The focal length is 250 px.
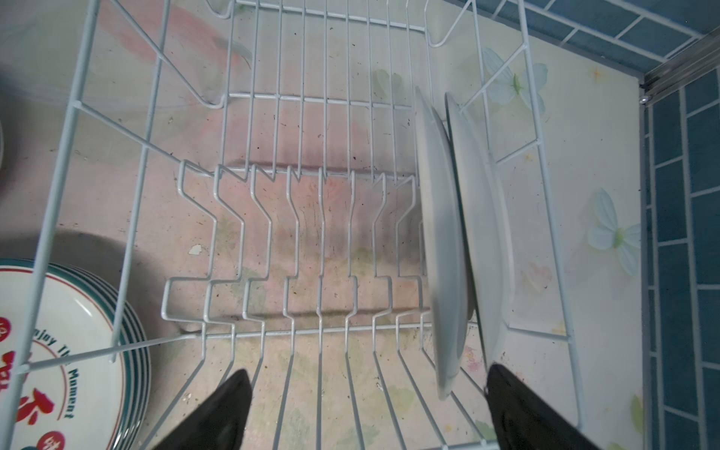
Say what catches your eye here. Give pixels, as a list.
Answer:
- white wire dish rack [76,104]

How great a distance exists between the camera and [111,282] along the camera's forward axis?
23.8cm

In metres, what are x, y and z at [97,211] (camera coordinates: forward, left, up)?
(0.246, 0.262, 0.022)

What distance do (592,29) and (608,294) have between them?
0.376 meters

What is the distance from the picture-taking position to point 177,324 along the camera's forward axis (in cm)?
24.2

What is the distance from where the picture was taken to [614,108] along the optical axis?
383mm

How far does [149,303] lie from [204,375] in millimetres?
83

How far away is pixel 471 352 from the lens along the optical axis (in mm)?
283

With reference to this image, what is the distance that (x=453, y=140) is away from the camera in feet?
0.428

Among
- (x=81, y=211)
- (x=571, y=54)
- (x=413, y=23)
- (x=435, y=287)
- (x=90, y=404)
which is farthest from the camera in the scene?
(x=571, y=54)

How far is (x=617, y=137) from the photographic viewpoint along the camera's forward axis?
0.374 m

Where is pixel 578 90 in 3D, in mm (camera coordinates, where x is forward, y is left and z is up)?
(377, -316, 204)

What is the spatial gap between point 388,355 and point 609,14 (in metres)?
0.544

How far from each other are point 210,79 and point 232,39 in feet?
0.185

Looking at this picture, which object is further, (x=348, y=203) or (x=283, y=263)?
(x=348, y=203)

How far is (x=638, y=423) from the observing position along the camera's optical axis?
0.303 meters

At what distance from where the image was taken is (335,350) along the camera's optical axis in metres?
0.261

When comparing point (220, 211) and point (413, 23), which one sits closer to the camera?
point (220, 211)
